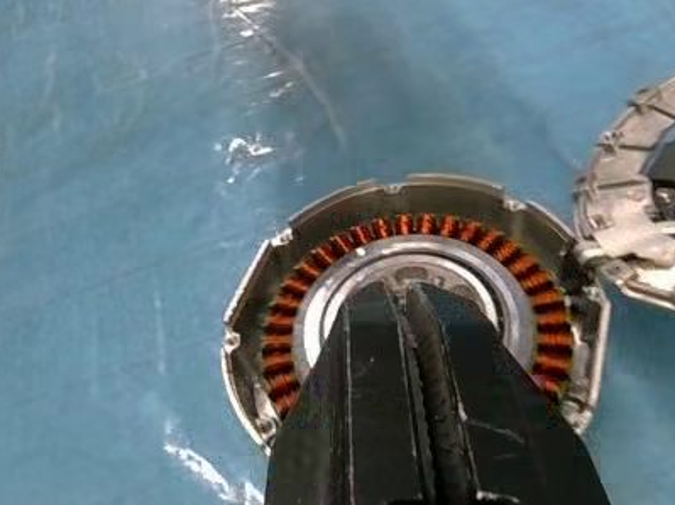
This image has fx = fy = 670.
**Question:** What depth does the camera see the surface at x=120, y=198 at?
**Answer:** 24.6 cm or so.

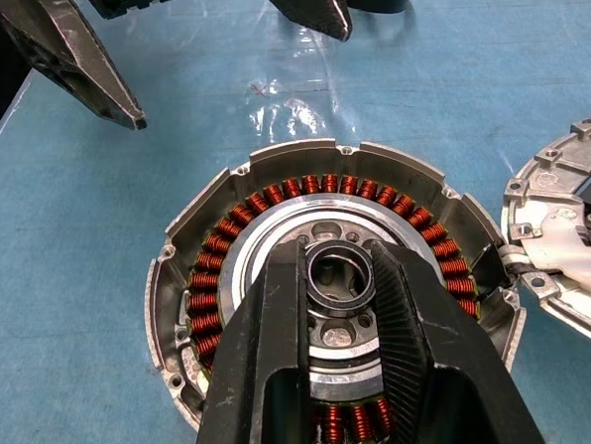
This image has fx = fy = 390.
**Question:** What depth does the camera see the surface at x=313, y=437 at?
**Answer:** 8.5 cm or so.

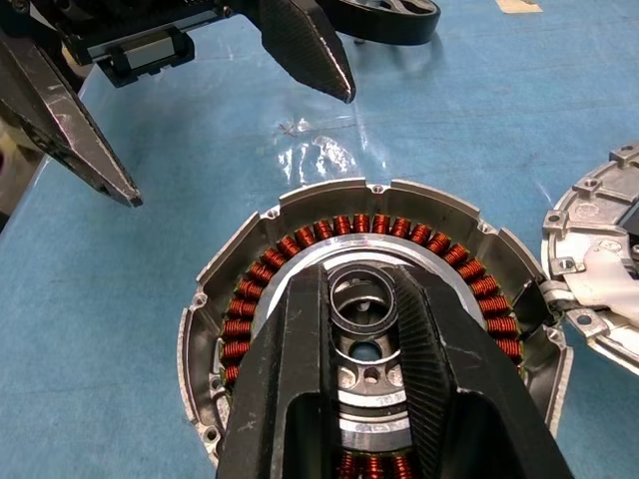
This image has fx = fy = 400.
**Question:** What depth does the camera see the surface at x=535, y=109 at?
**Answer:** 18.3 cm or so.

